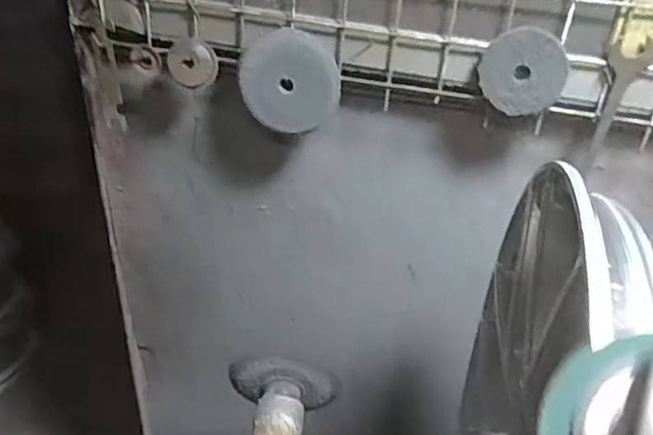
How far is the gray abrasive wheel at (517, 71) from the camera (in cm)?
58.6
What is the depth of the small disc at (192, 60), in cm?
64.4
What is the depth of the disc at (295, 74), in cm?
63.8
